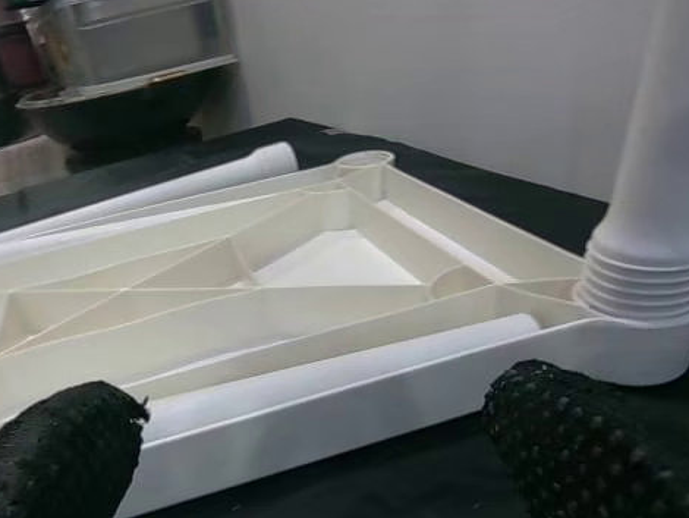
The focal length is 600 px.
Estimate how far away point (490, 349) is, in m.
0.235
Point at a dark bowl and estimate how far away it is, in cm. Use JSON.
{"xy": [88, 119], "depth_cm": 89.0}
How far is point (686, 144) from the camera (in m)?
0.218
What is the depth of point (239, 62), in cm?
92.4
